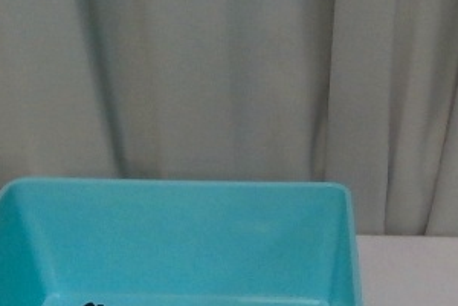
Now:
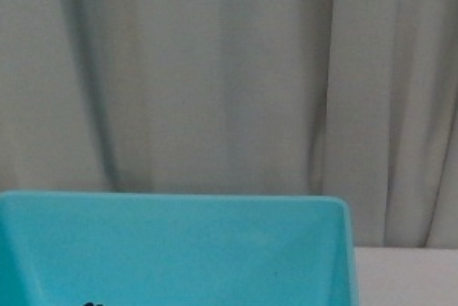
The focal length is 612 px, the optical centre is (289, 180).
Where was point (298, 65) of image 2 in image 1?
[301, 57]
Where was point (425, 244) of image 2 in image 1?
[424, 231]
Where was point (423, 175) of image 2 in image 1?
[422, 164]
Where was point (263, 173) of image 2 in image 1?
[267, 162]
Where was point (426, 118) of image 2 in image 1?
[425, 109]
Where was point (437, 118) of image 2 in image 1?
[435, 109]
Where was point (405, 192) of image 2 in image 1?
[404, 180]
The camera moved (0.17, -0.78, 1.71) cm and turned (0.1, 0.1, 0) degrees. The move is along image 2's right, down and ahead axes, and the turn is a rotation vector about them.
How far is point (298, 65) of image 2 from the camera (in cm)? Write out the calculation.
In image 1: (301, 57)
Lens distortion: small
With the camera's turn undone = (301, 57) rotated by (-0.1, -0.1, 0) degrees = (300, 58)
Parallax in y = 58 - 65 = -7 px, too small to triangulate
Depth by eye ≈ 43.0 cm
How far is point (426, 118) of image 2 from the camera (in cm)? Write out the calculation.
In image 1: (425, 109)
Lens distortion: small
With the camera's turn undone = (425, 109) rotated by (-0.1, -0.1, 0) degrees = (424, 110)
Parallax in y = 110 - 118 = -8 px, too small to triangulate
Depth by eye ≈ 45.0 cm
